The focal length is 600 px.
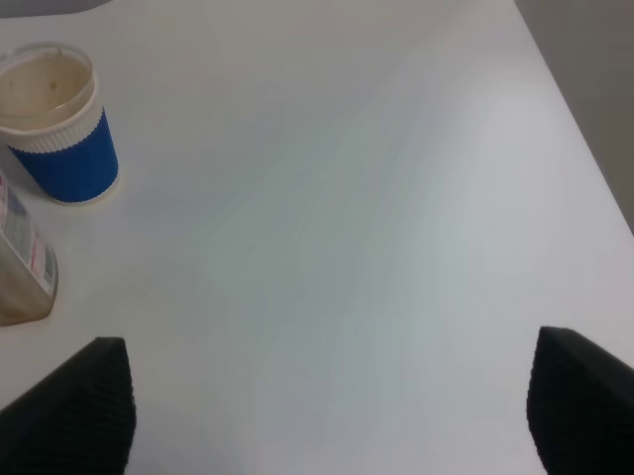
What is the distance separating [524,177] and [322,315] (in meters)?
0.200

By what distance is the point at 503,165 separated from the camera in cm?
47.3

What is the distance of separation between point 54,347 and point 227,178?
16.8 centimetres

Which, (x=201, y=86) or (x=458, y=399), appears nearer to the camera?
(x=458, y=399)

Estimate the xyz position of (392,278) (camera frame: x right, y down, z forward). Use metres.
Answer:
(0.049, 0.027, 0.403)

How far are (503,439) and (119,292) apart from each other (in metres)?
0.248

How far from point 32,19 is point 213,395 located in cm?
42.7

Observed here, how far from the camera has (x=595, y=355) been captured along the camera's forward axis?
0.321 feet

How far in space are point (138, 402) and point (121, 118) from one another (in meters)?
0.248

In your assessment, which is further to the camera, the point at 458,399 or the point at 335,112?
the point at 335,112

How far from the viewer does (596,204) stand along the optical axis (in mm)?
450

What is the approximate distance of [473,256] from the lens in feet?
1.365

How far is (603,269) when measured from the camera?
41.3cm

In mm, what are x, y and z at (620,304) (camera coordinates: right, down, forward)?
(196, 43, 396)

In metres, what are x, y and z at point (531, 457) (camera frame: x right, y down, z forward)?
(0.115, 0.119, 0.331)

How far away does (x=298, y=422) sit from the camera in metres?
0.340

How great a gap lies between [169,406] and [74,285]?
10.8 centimetres

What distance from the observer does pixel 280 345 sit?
0.369 m

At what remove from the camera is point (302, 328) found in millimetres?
377

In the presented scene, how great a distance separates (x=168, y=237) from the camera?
41.8 cm
